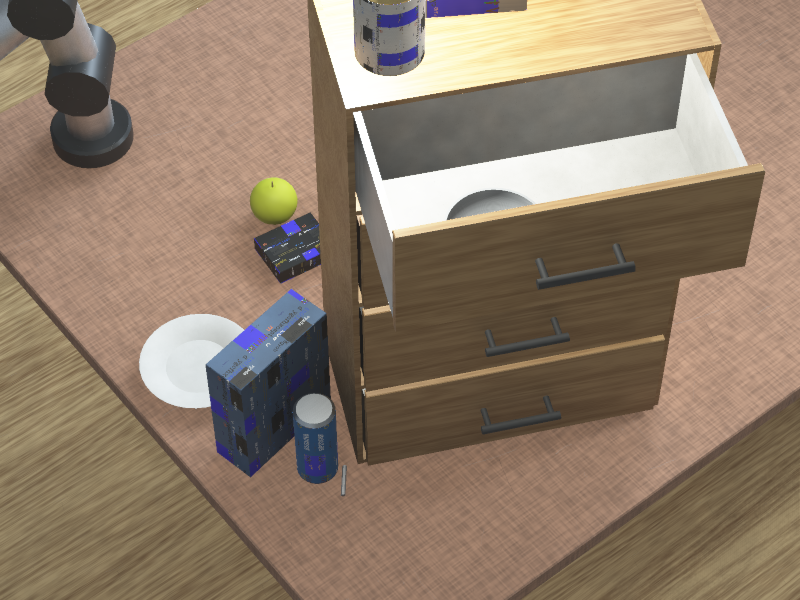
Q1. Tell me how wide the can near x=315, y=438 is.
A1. ~5 centimetres.

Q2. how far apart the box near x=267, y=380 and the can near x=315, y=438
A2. ~9 centimetres.

